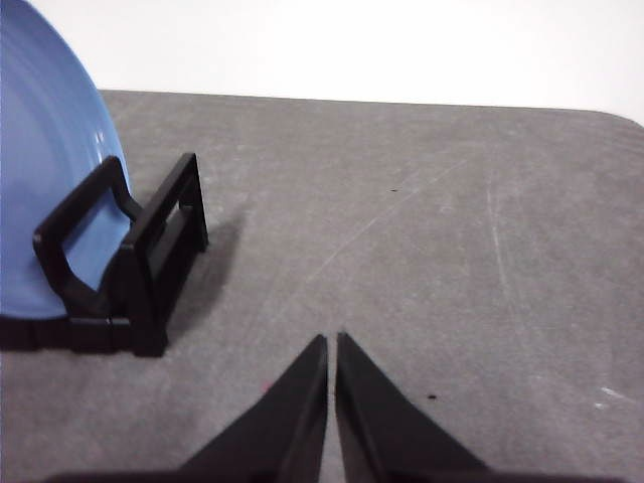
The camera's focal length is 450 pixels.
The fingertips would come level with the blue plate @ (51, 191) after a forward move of 193 millimeters.
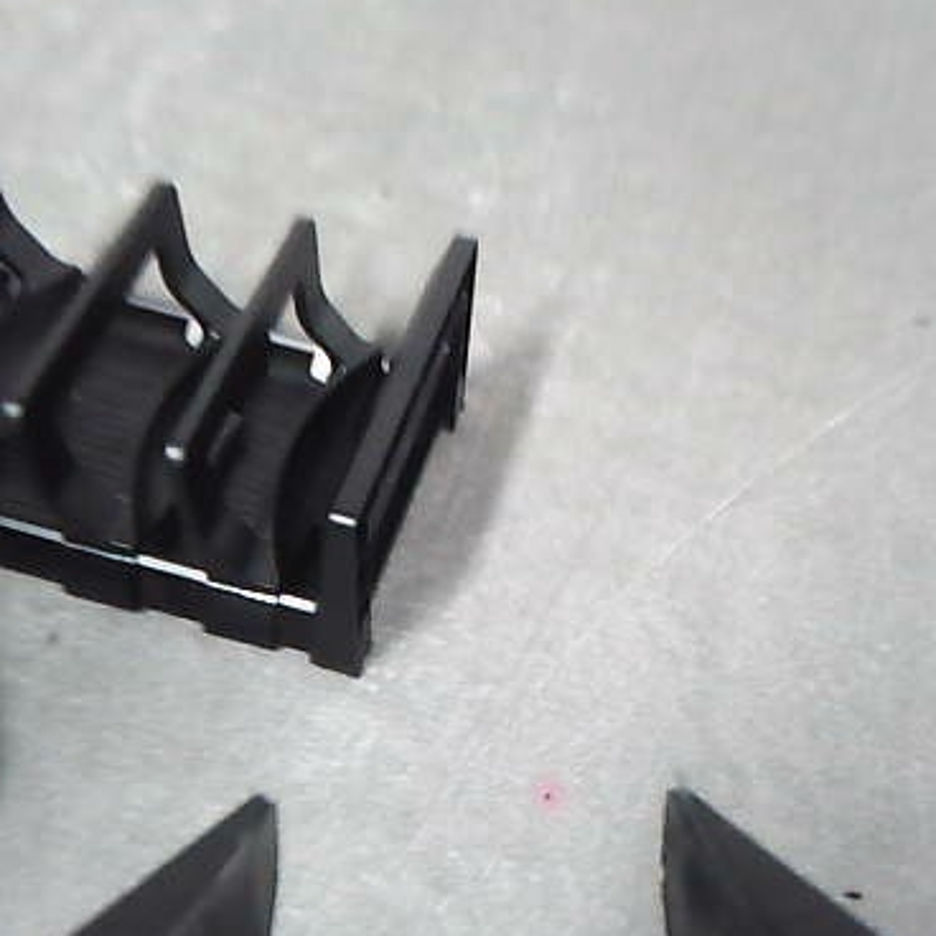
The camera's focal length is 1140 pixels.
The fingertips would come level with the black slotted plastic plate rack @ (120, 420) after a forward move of 283 millimeters.
